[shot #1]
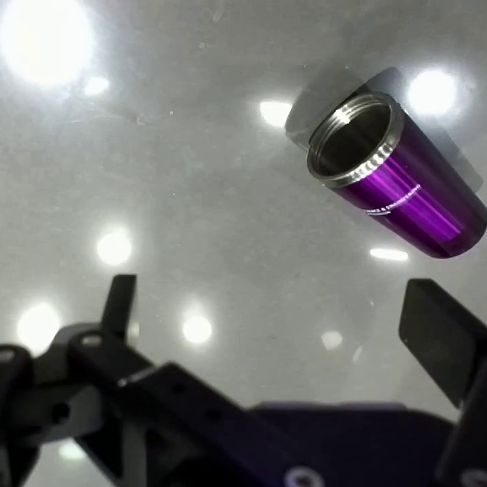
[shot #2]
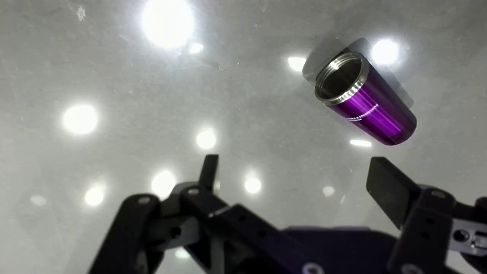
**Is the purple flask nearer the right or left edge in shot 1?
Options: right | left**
right

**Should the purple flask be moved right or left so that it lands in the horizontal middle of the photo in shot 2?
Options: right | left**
left

